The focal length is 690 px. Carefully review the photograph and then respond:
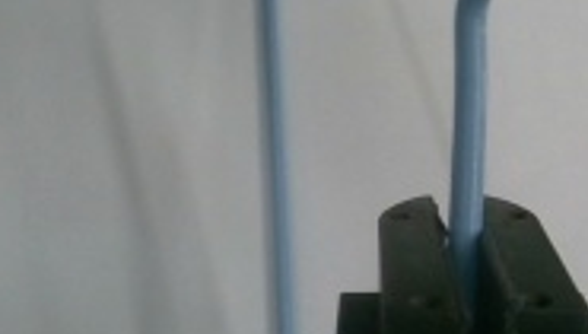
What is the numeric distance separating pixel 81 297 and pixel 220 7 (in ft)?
0.289

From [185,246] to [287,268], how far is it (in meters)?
0.026

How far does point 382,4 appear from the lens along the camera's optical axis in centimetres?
22.3

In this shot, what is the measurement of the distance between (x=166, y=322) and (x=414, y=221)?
8.1 cm

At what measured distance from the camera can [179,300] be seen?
0.164 metres

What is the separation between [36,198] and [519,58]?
0.161m

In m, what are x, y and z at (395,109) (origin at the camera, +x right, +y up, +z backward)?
(0.031, 0.017, -0.208)

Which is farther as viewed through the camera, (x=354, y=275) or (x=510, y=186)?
(x=510, y=186)

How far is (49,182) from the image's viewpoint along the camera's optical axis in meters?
0.164

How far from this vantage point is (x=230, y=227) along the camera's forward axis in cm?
17.5

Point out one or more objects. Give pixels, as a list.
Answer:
- thin wire (471,84)

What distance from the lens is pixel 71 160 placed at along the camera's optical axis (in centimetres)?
16.8

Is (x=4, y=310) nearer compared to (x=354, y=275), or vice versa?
(x=4, y=310)

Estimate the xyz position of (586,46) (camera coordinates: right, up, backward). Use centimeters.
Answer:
(11.1, 4.6, -25.3)

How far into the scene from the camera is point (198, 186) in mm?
177

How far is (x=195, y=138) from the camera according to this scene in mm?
181

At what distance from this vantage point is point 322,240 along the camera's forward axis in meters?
0.183
